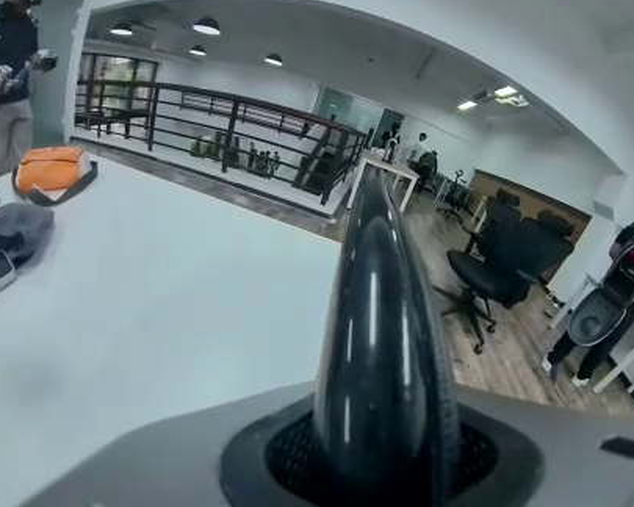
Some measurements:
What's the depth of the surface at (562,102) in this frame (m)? 1.44 meters
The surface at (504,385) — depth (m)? 1.09 meters
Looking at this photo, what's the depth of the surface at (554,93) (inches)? 57 inches
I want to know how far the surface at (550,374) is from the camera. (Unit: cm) 119 centimeters
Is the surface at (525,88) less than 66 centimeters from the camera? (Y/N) N
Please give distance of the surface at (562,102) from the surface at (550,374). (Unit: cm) 283 centimeters
